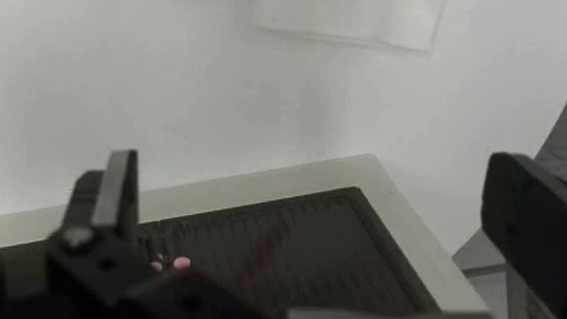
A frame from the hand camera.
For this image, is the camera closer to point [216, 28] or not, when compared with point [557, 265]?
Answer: no
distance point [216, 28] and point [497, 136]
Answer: 13.3 inches
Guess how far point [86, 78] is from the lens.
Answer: 21.1 inches
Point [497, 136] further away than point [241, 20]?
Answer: yes
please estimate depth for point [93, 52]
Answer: 20.6 inches
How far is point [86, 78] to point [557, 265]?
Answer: 18.2 inches
